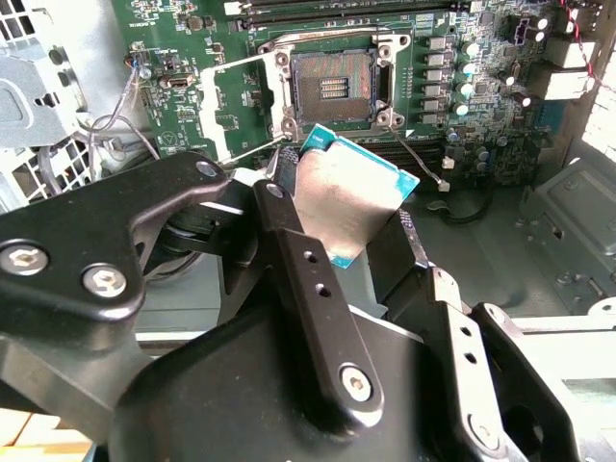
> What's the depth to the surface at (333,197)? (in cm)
~14.6 centimetres
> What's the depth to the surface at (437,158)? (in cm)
~30.2 centimetres
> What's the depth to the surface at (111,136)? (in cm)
~31.9 centimetres
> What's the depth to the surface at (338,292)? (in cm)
~8.1 centimetres
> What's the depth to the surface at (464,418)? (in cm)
~6.9 centimetres
